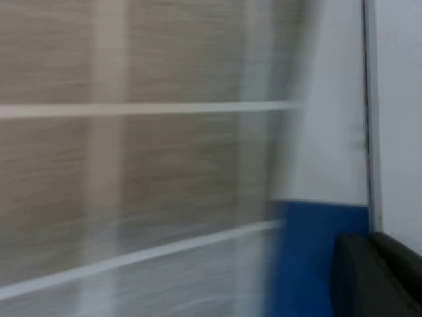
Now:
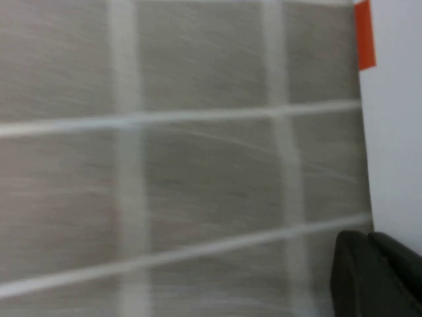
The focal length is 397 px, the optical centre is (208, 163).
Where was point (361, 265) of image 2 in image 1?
on the gripper
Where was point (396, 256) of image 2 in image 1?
on the gripper
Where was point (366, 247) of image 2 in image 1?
on the gripper
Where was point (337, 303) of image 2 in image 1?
on the gripper
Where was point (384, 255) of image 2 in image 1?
on the gripper
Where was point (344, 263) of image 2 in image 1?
on the gripper
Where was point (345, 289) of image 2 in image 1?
on the gripper
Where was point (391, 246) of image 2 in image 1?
on the gripper
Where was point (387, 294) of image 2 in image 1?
on the gripper
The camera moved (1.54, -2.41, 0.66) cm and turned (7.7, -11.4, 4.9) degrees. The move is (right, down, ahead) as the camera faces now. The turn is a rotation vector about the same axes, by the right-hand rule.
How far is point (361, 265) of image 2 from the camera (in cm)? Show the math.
Match in image 1: it moves with the camera, so can't triangulate
Depth: about 9.1 cm
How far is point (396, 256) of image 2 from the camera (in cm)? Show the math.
Match in image 1: it moves with the camera, so can't triangulate
Depth: about 9.6 cm
